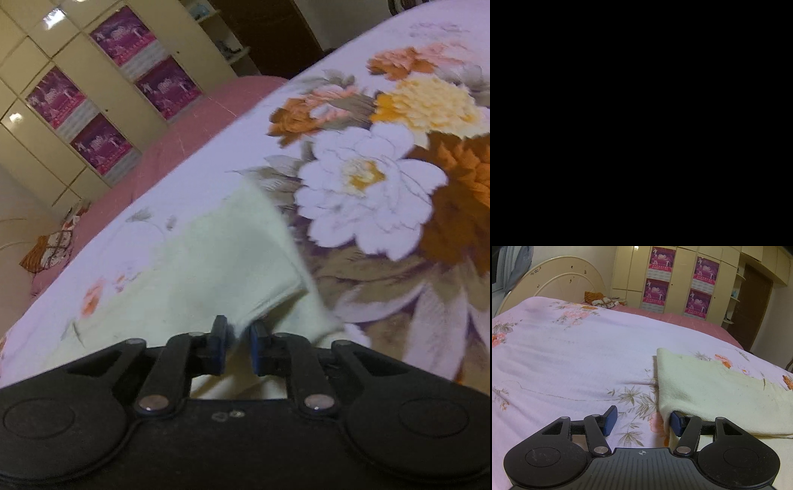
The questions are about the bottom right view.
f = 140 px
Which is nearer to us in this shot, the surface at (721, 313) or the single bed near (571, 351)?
the single bed near (571, 351)
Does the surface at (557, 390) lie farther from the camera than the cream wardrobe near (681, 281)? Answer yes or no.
no
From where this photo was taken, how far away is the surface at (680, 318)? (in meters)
roughly 1.623 m
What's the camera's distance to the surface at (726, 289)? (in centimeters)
roughly 175.4 cm
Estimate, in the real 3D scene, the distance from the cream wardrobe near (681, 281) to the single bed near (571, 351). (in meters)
roughly 2.375 m
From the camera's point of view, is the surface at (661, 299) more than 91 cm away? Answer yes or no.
yes
